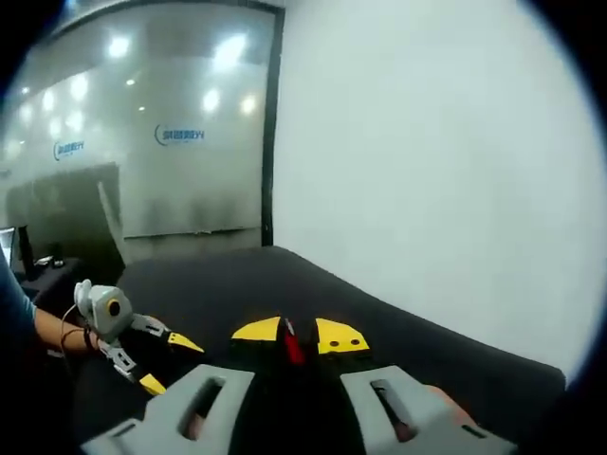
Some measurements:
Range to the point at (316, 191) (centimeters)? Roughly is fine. I'd say 69 centimeters.
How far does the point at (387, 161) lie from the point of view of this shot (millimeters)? I'd estimate 436 millimeters.
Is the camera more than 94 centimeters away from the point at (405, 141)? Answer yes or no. No
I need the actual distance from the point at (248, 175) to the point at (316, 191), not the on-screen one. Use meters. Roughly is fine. approx 0.44 meters
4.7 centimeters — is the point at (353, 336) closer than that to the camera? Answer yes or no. No
